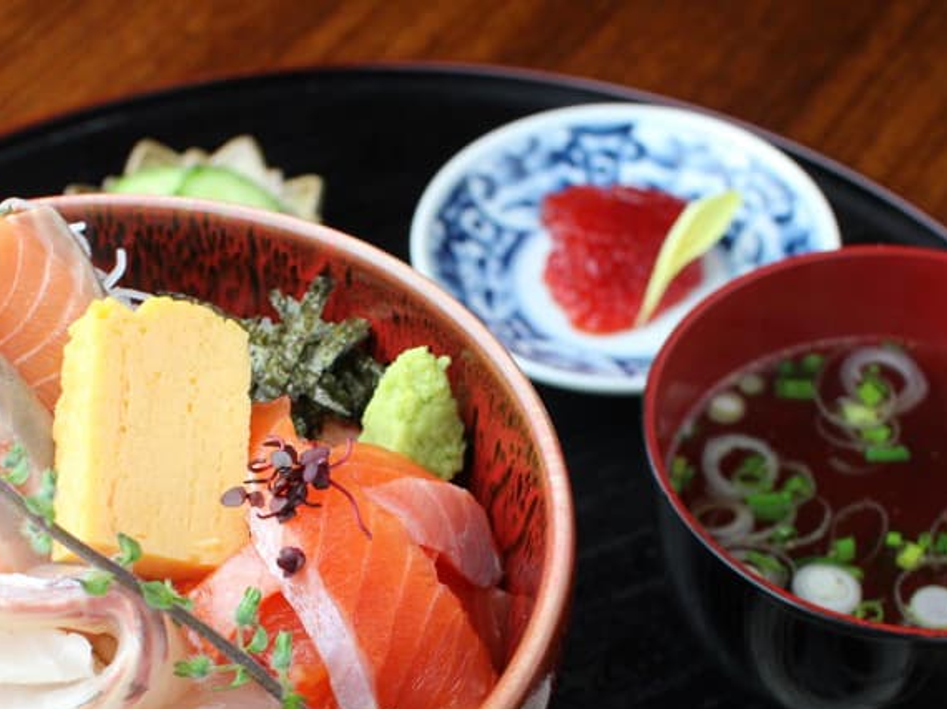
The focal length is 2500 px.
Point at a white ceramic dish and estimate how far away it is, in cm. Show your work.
Pixel: (600, 150)
Endpoints: (411, 263), (809, 180)
Apparent size = √((809 − 411)² + (263 − 180)²) = 407 px
True size ≈ 9.8 cm
Depth = focal length × true size / apparent size = 2500 × 9.8 / 407 = 60.2 cm
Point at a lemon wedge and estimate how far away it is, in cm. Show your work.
Pixel: (686, 243)
Endpoints: (632, 324), (728, 190)
Apparent size = √((728 − 632)² + (324 − 190)²) = 165 px
True size ≈ 3.9 cm
Depth = focal length × true size / apparent size = 2500 × 3.9 / 165 = 59.1 cm
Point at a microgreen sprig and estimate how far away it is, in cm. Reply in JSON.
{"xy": [42, 522], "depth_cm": 37.8}
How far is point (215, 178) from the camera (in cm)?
58.3
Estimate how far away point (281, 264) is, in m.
0.463
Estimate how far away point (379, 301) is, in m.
0.457
